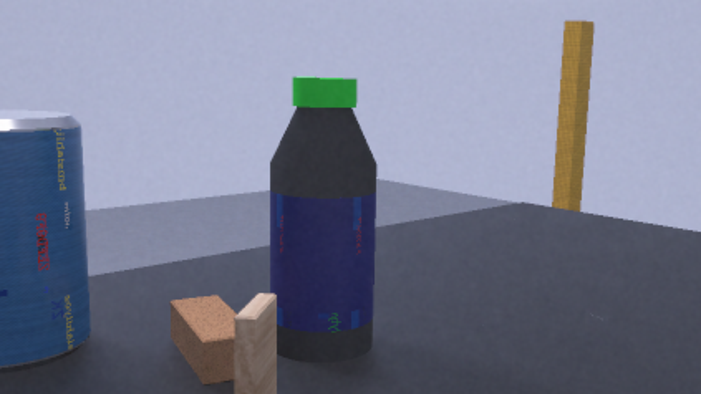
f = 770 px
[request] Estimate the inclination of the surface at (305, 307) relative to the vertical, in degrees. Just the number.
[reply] 0
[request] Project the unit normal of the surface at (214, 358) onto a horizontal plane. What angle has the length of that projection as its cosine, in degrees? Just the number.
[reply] 0
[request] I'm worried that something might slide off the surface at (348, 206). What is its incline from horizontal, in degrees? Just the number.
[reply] 90
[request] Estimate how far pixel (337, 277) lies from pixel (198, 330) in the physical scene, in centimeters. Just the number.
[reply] 6.5
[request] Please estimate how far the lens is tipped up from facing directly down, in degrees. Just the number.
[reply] 81
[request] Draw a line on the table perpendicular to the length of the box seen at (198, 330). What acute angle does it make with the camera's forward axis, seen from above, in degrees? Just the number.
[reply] 65
